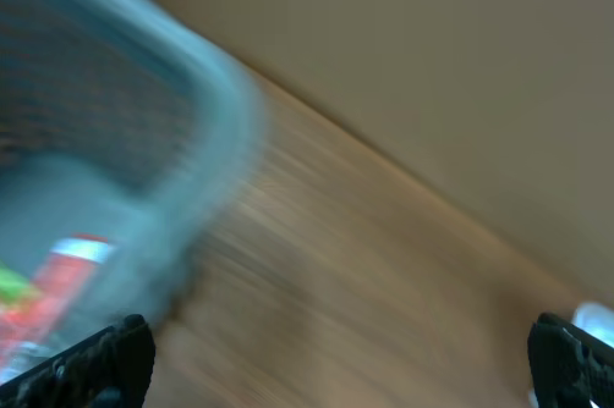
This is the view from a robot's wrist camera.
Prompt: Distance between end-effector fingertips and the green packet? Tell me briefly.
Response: 41.7 centimetres away.

